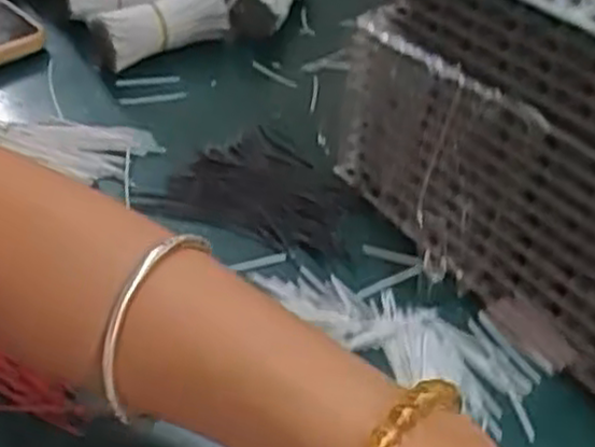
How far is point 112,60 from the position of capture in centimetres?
52.8

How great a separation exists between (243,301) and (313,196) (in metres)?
0.176

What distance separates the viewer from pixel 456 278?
37.5 cm

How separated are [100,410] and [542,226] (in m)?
0.196

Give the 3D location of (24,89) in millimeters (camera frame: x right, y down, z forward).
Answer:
(-182, -89, 530)

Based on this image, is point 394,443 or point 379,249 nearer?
point 394,443

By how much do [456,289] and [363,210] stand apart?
0.065 m

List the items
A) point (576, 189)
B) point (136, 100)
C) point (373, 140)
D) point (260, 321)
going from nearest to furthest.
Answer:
point (260, 321) → point (576, 189) → point (373, 140) → point (136, 100)

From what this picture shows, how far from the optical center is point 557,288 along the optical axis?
1.143 ft

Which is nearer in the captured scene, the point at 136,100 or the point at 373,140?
the point at 373,140

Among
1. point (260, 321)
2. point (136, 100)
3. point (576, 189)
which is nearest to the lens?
point (260, 321)

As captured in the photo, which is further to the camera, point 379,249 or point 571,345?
point 379,249

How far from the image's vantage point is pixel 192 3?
55.0 centimetres

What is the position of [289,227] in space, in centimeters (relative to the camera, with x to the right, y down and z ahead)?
(-0.4, 0.2, 40.2)

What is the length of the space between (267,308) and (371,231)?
157 mm

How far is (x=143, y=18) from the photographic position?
0.541 metres

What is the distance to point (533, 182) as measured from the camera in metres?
0.344

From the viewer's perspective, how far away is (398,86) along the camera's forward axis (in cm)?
39.9

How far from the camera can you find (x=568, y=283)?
1.126 ft

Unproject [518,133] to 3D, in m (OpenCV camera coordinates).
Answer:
(0.089, -0.037, 0.346)

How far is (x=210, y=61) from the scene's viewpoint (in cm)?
53.7

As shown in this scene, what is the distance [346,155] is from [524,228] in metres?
0.113

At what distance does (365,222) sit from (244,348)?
17.2 cm
